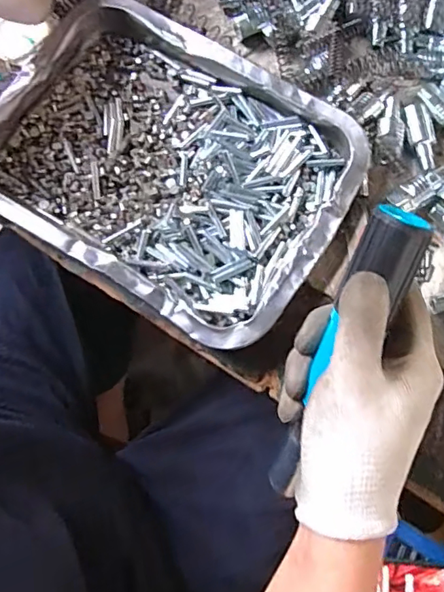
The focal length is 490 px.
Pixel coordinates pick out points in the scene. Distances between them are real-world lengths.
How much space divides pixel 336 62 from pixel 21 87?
0.240 m

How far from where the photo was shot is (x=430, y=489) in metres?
0.311

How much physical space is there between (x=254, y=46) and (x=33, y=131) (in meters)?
0.187

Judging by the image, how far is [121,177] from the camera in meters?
0.367

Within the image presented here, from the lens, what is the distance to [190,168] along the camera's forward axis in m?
0.351

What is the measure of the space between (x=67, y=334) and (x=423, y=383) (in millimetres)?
411

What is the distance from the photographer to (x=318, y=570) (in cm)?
25.9

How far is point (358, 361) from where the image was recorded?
0.240 metres

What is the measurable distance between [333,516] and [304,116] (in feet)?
0.811

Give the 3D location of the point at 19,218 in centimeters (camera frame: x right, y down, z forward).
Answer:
(-13.4, -5.6, 35.0)

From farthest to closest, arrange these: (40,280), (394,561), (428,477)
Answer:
1. (40,280)
2. (394,561)
3. (428,477)

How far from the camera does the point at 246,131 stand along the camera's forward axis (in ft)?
1.156

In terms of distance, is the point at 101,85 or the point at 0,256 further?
the point at 0,256

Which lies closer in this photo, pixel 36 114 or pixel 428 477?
pixel 428 477

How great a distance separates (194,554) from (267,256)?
0.782 ft

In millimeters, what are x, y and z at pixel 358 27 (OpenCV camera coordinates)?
(112, -225, 365)

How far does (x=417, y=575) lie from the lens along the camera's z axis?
448 mm

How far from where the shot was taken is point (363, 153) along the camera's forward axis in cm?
32.2

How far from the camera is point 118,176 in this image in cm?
36.7

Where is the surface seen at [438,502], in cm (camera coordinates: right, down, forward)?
(13.0, 11.9, 30.9)

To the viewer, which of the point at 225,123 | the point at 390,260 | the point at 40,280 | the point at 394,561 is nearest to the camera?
the point at 390,260

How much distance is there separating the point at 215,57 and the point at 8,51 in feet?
0.624

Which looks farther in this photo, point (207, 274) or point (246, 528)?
point (246, 528)
